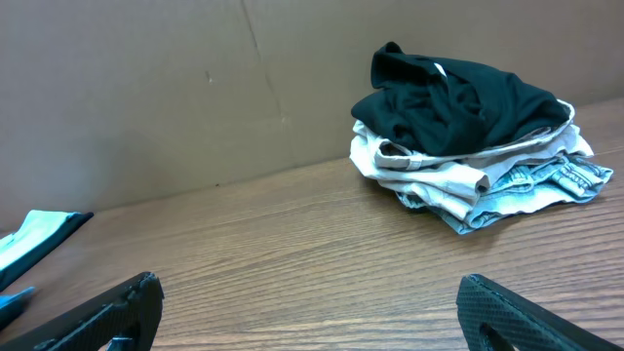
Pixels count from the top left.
[request] From the camera, how far is the spot at (557,256) in inches? Round it.
[reply] 12 inches
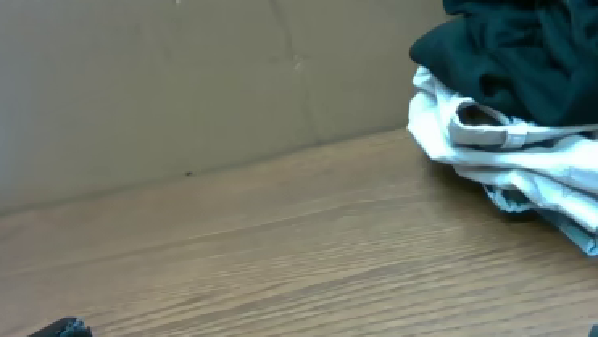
[request] From the camera, how far is the spot at (199,62) in inches? Round it.
[reply] 24 inches
